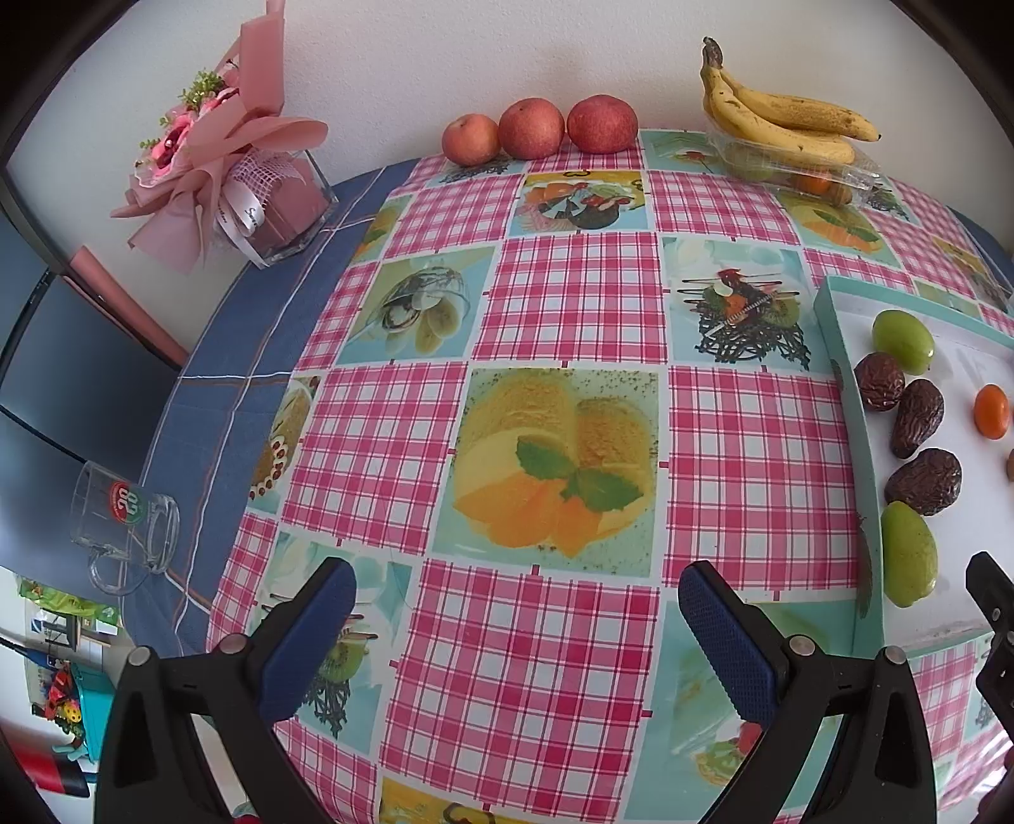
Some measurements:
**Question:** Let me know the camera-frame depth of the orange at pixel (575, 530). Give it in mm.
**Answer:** About 189 millimeters

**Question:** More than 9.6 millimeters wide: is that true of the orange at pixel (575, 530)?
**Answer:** Yes

